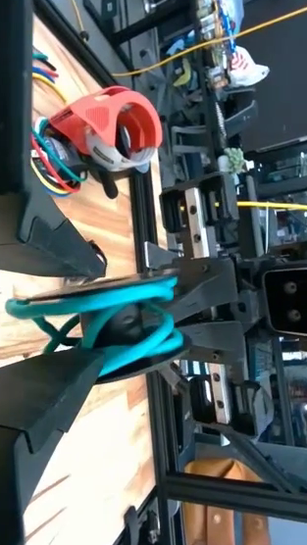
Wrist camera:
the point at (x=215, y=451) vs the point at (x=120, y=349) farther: the point at (x=215, y=451)
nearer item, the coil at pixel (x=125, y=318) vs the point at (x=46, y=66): the coil at pixel (x=125, y=318)
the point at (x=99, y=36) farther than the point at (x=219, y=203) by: 2277 mm
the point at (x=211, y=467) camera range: 1472 mm
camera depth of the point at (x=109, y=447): 451 mm
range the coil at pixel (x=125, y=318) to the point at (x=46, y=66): 444 mm
